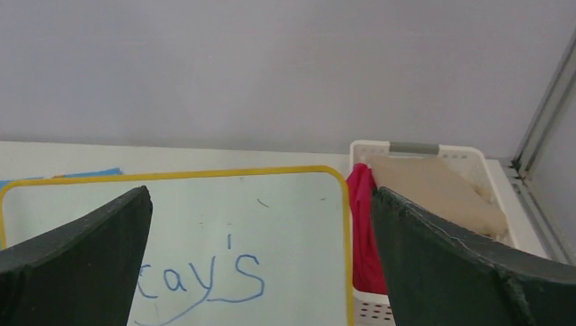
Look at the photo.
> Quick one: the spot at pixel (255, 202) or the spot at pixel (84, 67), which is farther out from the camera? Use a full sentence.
Of the pair the spot at pixel (84, 67) and the spot at pixel (255, 202), the one farther out is the spot at pixel (84, 67).
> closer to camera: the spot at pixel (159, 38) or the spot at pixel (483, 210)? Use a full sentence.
Out of the spot at pixel (159, 38) and the spot at pixel (483, 210), closest to the camera is the spot at pixel (483, 210).
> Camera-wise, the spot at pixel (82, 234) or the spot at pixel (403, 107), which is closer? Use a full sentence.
Of the spot at pixel (82, 234) and the spot at pixel (403, 107), the camera is closer to the spot at pixel (82, 234).
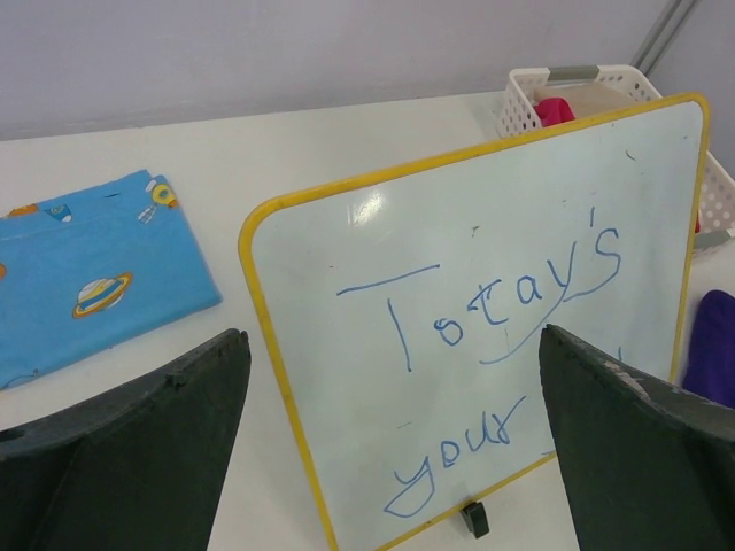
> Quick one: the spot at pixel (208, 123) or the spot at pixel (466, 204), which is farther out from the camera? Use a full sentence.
Of the pair the spot at pixel (466, 204) and the spot at pixel (208, 123), the one farther out is the spot at pixel (208, 123).
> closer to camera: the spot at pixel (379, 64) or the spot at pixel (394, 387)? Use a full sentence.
Out of the spot at pixel (379, 64) and the spot at pixel (394, 387), closest to the camera is the spot at pixel (394, 387).
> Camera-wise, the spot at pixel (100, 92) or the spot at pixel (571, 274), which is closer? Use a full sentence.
Of the spot at pixel (100, 92) and the spot at pixel (571, 274), the camera is closer to the spot at pixel (571, 274).
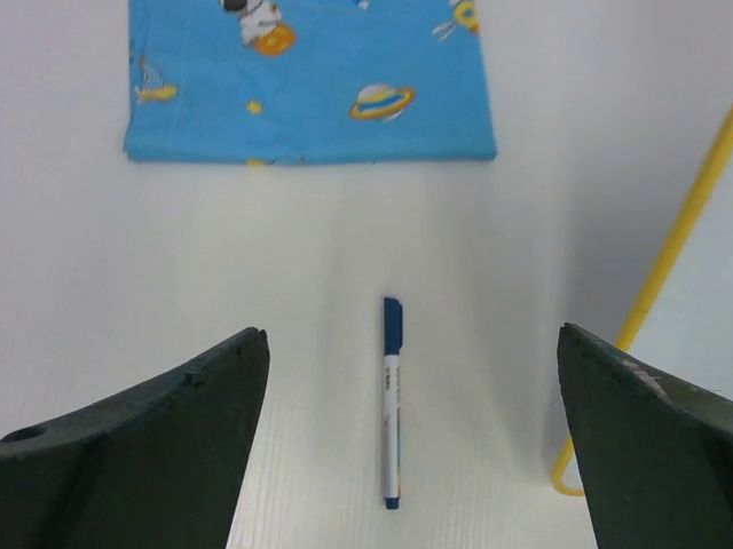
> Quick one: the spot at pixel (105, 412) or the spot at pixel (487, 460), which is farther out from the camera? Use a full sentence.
Of the pair the spot at pixel (487, 460) and the spot at pixel (105, 412), the one farther out is the spot at pixel (487, 460).
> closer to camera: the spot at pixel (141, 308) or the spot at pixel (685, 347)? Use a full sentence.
Out of the spot at pixel (141, 308) and the spot at pixel (685, 347), closest to the camera is the spot at pixel (685, 347).
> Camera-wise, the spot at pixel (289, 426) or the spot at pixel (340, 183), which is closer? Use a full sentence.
Of the spot at pixel (289, 426) and the spot at pixel (340, 183), the camera is closer to the spot at pixel (289, 426).
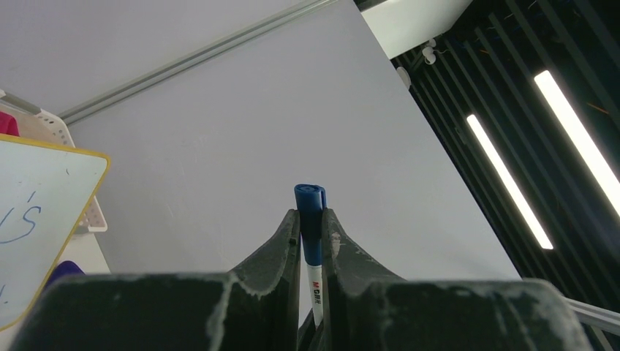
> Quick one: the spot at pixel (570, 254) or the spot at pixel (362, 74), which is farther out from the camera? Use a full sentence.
Of the pair the spot at pixel (362, 74) and the spot at pixel (570, 254), the one farther out is the spot at pixel (570, 254).
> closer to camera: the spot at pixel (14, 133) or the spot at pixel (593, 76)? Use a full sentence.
Out of the spot at pixel (14, 133) and the spot at pixel (593, 76), closest to the camera is the spot at pixel (14, 133).
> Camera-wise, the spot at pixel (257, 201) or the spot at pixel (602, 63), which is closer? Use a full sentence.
Of the spot at pixel (257, 201) and the spot at pixel (602, 63), the camera is closer to the spot at pixel (257, 201).
